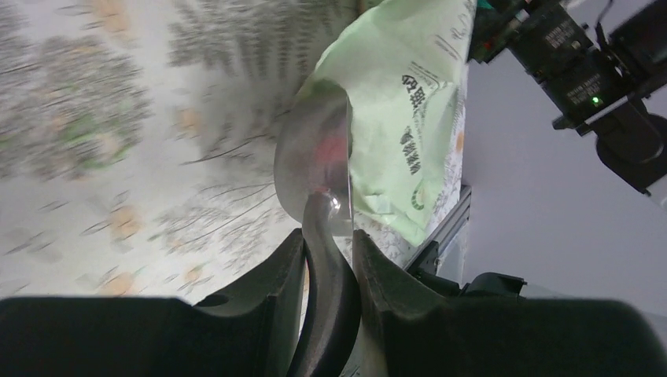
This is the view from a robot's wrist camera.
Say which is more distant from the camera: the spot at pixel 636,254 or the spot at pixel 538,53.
The spot at pixel 636,254 is farther.
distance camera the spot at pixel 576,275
66.3 centimeters or so.
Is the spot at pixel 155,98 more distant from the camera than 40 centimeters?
Nope.
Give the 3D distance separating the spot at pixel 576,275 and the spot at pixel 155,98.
They're about 78.4 centimeters apart.
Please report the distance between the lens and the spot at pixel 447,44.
Roughly 22.6 centimeters.
